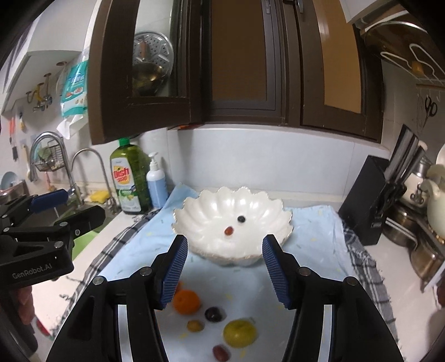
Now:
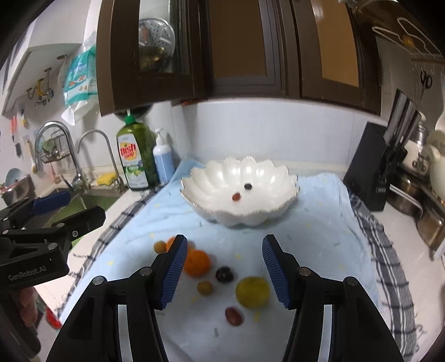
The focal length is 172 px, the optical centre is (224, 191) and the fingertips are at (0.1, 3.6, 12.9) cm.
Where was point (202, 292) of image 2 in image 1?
[191, 330]
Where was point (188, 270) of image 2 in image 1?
[177, 307]
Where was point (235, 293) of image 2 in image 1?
[223, 333]
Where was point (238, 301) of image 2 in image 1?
[225, 340]
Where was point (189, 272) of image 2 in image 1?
[179, 310]
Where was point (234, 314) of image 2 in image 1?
[222, 352]
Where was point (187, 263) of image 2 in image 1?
[177, 300]
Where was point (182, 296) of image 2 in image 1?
[172, 331]
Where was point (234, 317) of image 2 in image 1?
[221, 355]
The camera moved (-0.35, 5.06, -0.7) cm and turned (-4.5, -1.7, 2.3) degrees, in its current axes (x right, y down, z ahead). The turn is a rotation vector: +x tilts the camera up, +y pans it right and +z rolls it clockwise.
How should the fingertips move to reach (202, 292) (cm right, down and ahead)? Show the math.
Match in image 1: (191, 330)
Lens distortion: too large to triangulate
Depth by eye: about 22.5 cm
Right of the camera: about -3.4 cm
Down from the camera: about 15.1 cm
From the fingertips = (right, down, depth) - fingertips = (-3.4, 15.1, 22.5) - (0.1, 3.6, 12.9) = (-3.5, 11.5, 9.6) cm
Would closing now pinch that exact spot? no
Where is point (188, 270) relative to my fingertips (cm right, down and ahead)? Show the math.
Match in image 1: (177, 307)
Lens distortion: too large to triangulate
Depth by eye: about 24.9 cm
Right of the camera: about -5.9 cm
Down from the camera: about 12.5 cm
From the fingertips = (right, down, depth) - fingertips = (-5.9, 12.5, 24.9) - (0.1, 3.6, 12.9) = (-6.0, 8.9, 12.0) cm
Would closing now pinch that exact spot? no
